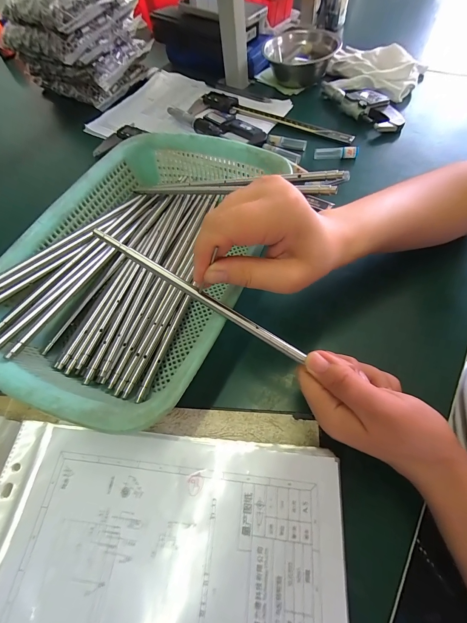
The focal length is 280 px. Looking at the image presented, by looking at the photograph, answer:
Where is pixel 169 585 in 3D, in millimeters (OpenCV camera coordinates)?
(-39, 165, 176)

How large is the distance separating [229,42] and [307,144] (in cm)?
23.1

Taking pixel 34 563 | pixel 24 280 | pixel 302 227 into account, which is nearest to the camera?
pixel 302 227

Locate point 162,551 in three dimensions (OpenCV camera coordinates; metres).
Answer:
(-0.045, 0.152, 0.184)

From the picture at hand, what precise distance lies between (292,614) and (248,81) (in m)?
0.67

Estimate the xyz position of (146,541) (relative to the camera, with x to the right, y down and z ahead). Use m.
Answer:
(-0.056, 0.149, 0.188)

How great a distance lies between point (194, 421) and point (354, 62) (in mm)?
587

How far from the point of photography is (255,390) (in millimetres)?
256

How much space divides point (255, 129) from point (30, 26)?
1.346 feet

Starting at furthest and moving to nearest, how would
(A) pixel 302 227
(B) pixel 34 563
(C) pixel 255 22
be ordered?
(C) pixel 255 22 > (B) pixel 34 563 > (A) pixel 302 227

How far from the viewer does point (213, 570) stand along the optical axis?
177 millimetres

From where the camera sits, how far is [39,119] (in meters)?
0.57

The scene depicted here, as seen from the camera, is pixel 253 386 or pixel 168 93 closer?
pixel 253 386

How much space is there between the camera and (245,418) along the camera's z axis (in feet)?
0.79

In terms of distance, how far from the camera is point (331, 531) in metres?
0.17

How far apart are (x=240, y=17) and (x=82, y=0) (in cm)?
23.5

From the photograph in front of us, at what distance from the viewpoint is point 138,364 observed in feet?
0.84

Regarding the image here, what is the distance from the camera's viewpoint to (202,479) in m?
0.20

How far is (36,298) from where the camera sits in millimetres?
264

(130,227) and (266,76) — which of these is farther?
(266,76)

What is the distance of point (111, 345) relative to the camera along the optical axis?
0.850ft

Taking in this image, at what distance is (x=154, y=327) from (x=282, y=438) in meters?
0.15
